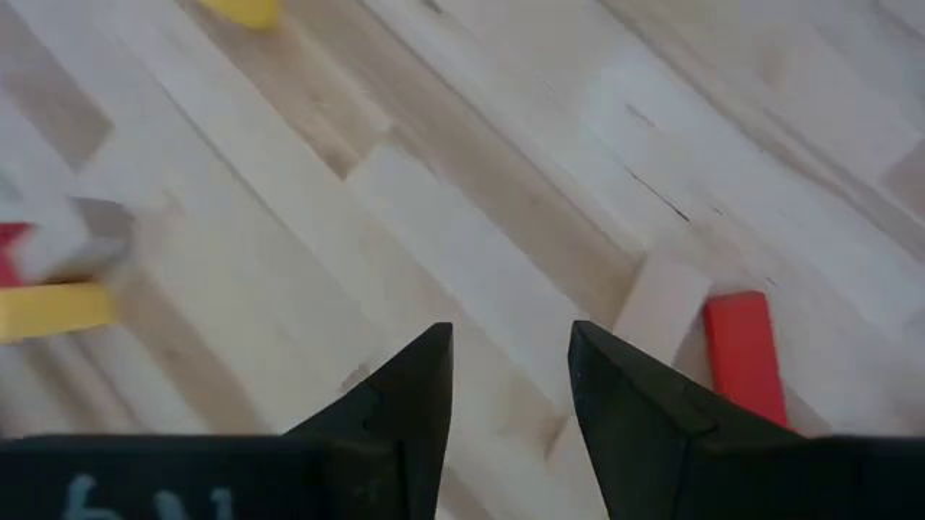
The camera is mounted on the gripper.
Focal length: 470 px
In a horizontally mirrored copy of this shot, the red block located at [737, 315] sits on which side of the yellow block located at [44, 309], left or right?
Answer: Left.
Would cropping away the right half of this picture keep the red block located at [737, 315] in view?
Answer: No.
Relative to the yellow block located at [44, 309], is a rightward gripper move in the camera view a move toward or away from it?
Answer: Away from.
